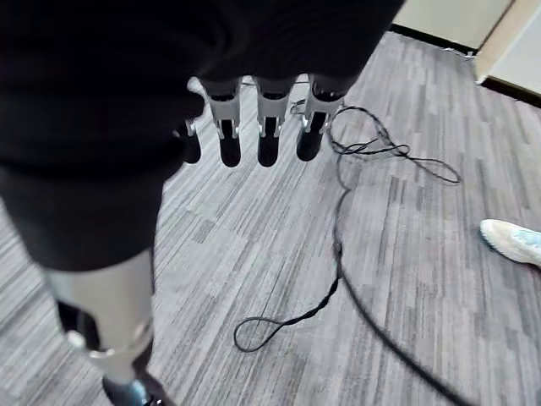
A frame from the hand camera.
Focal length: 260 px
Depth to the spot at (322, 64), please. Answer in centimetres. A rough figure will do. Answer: 7 centimetres.
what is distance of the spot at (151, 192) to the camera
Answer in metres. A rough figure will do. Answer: 0.07 metres.
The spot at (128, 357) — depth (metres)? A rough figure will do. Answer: 0.09 metres.
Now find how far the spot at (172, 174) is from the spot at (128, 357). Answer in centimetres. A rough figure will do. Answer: 6 centimetres.
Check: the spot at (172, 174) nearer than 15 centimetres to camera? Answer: Yes.
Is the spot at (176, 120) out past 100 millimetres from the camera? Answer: No.
